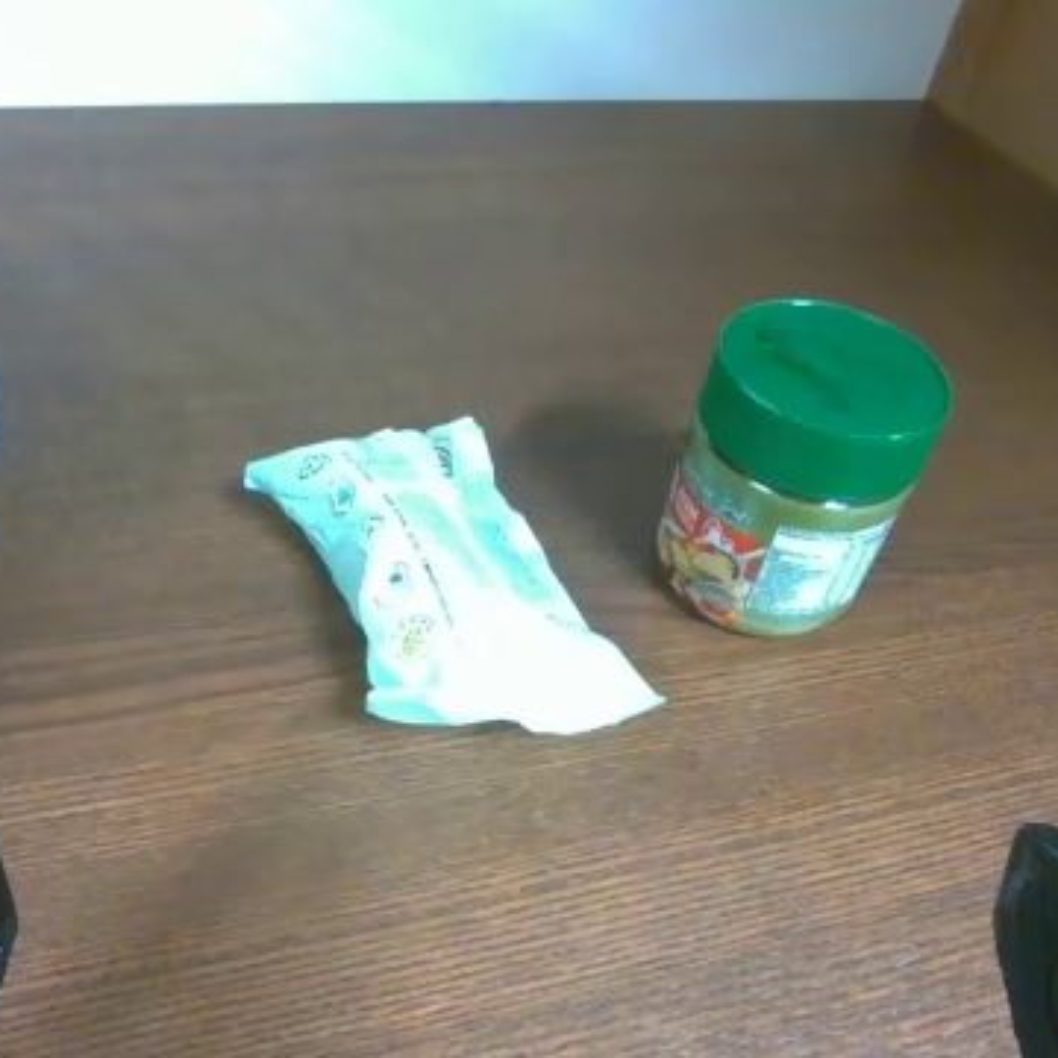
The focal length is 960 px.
In a horizontally flipped copy of this photo, which side of the packet at 492,650 would the green-lidded jar be on: right or left?
[A] right [B] left
[B] left
If this image were projected onto a thin screen and watched from behind the screen, would the green-lidded jar appear to the left or right of the packet at 492,650?
[A] left [B] right
[A] left
